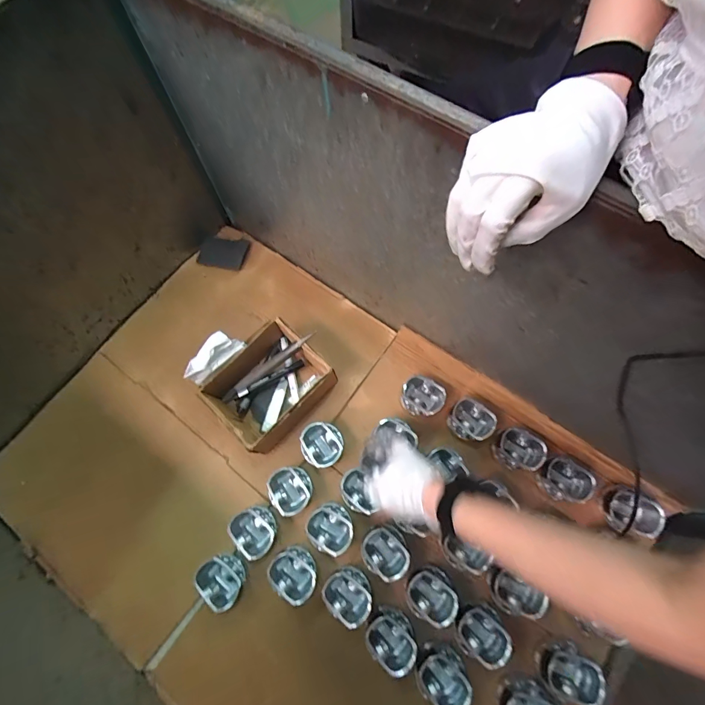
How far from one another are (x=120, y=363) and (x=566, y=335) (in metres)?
0.763

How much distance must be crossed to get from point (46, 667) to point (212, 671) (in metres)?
0.222

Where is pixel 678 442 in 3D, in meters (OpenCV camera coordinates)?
(0.414, 0.114, 0.469)

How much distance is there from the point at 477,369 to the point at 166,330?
2.006 ft

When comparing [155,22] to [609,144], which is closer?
[609,144]

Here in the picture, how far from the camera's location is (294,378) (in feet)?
2.333

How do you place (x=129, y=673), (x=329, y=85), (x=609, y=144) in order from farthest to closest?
(x=129, y=673)
(x=329, y=85)
(x=609, y=144)

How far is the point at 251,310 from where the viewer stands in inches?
30.34

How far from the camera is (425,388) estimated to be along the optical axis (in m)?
0.690

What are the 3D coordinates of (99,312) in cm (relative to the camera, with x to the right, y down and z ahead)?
(-47.8, -7.6, 69.7)

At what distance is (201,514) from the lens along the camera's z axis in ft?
2.208

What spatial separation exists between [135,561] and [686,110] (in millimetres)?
849

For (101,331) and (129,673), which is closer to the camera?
(129,673)

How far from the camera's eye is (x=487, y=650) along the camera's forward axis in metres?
0.569

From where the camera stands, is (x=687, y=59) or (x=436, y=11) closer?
(x=687, y=59)

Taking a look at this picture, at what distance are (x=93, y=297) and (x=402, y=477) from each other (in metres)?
0.630

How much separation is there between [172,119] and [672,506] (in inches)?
40.33

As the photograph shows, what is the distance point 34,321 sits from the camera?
60.3cm

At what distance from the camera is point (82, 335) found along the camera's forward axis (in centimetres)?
69.2

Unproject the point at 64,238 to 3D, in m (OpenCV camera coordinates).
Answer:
(-0.447, -0.176, 0.574)

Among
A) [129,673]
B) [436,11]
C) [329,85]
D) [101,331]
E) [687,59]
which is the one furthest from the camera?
[436,11]

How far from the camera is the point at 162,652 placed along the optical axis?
58.6 centimetres

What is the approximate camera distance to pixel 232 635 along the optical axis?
23.41 inches
